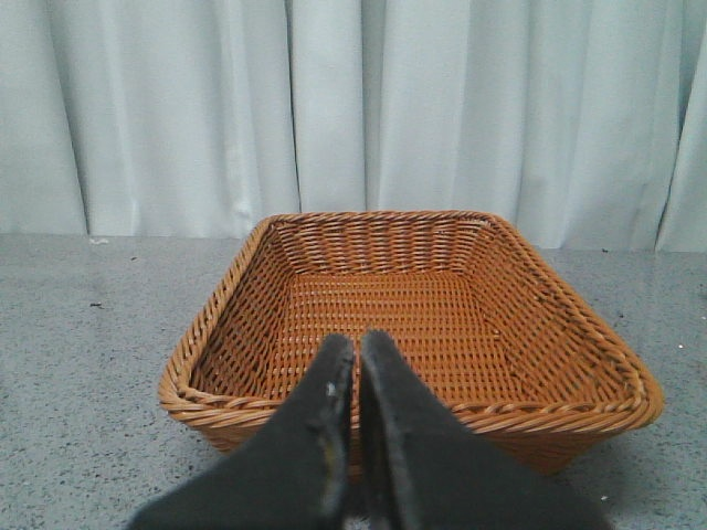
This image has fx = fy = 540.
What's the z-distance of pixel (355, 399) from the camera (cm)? 27.2 centimeters
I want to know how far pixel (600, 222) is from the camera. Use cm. 64.7 centimeters
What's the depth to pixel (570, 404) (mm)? 246 millimeters
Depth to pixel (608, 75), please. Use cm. 58.6 centimeters
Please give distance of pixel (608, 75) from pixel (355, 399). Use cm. 48.8 centimeters
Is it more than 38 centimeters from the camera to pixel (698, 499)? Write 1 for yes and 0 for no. 0
